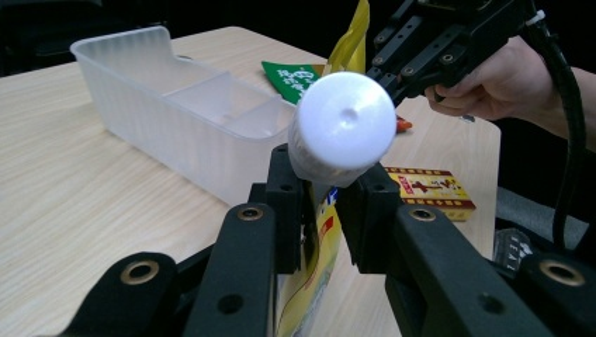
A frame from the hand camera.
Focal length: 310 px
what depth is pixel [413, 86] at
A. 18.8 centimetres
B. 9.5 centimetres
A. 18.8 centimetres
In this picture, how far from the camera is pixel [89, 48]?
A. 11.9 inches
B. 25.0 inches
A. 11.9 inches
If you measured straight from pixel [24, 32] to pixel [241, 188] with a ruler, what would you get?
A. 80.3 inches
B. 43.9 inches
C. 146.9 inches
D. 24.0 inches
B. 43.9 inches
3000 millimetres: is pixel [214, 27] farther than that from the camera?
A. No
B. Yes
A. No
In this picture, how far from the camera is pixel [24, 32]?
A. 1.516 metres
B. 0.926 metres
B. 0.926 metres
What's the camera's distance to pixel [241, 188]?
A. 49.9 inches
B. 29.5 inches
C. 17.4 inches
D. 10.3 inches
D. 10.3 inches
